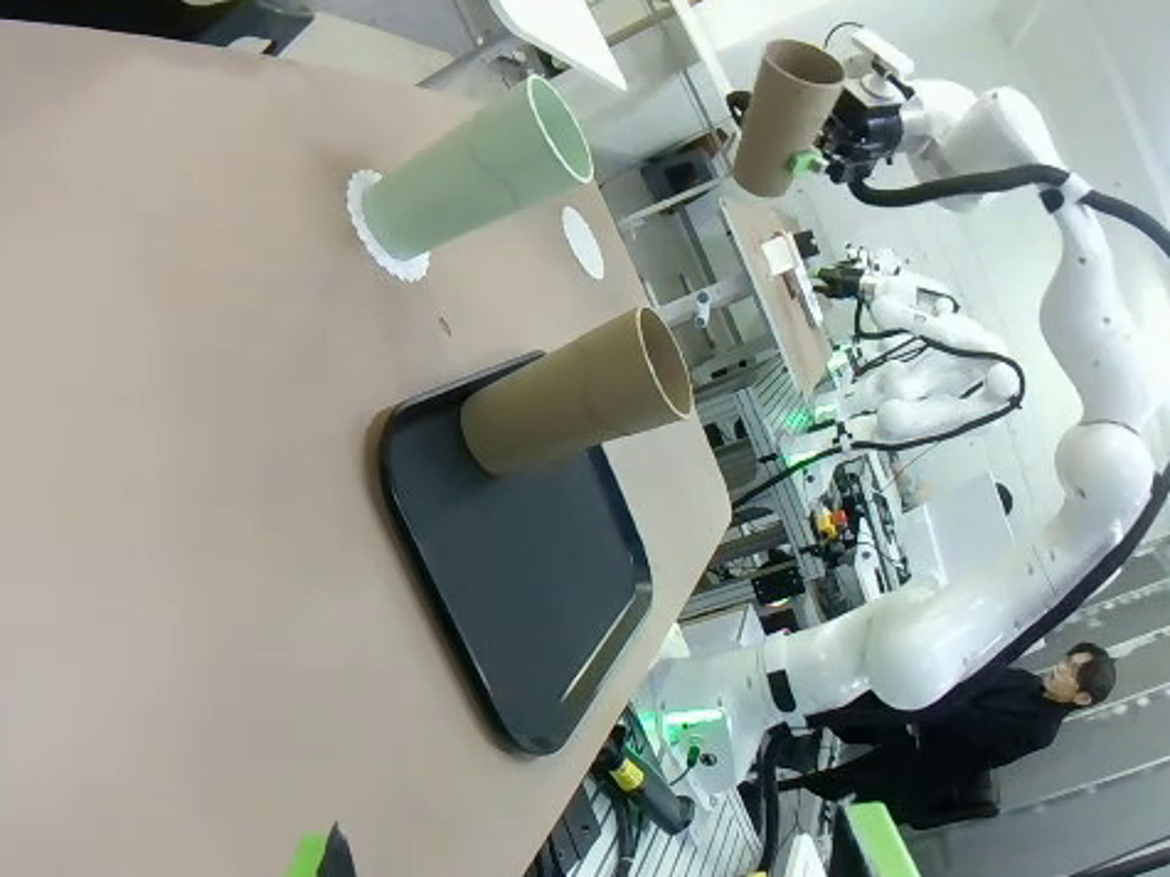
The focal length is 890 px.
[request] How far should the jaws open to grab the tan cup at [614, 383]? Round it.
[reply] 7 cm
